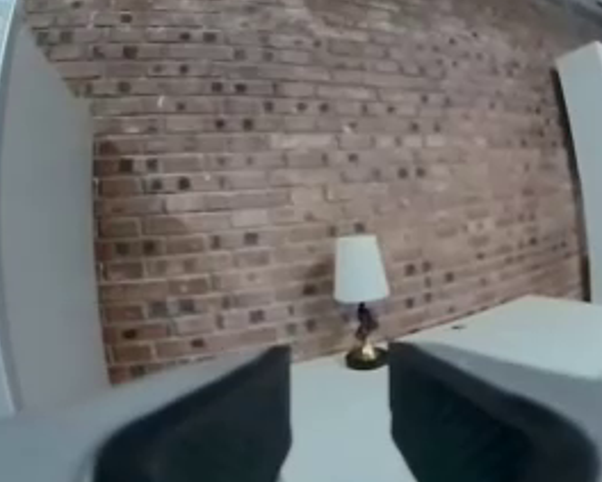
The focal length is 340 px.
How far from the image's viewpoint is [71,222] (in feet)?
2.144

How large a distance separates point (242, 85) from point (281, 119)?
0.532 ft

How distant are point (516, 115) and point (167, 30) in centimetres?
148.9

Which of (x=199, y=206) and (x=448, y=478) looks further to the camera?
(x=199, y=206)

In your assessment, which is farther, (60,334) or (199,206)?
(199,206)

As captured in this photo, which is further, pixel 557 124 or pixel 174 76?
pixel 557 124

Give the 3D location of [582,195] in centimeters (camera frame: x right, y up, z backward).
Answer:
(150.4, 18.7, -150.2)

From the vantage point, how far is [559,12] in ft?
4.883

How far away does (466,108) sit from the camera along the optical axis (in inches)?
48.86

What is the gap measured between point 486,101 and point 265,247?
3.681 feet

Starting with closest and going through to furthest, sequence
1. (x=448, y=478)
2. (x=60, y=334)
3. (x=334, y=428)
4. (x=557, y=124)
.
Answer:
1. (x=448, y=478)
2. (x=60, y=334)
3. (x=334, y=428)
4. (x=557, y=124)

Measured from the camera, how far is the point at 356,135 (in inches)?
43.31

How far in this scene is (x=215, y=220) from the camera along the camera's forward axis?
98.2 centimetres

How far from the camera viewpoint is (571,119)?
1.369m

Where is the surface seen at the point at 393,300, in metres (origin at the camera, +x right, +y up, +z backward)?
(0.311, -0.208, -1.160)

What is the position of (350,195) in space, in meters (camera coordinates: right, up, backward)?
(0.159, 0.147, -1.102)

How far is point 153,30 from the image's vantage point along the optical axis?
2.924ft

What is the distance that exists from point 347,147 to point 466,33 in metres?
0.850

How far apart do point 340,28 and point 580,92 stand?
1.269 m

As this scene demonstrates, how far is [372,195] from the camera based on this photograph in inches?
44.27

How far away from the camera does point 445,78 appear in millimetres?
1209

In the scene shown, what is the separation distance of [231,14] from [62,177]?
74.7 cm

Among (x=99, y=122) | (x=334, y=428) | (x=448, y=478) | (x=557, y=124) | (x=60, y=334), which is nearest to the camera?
(x=448, y=478)
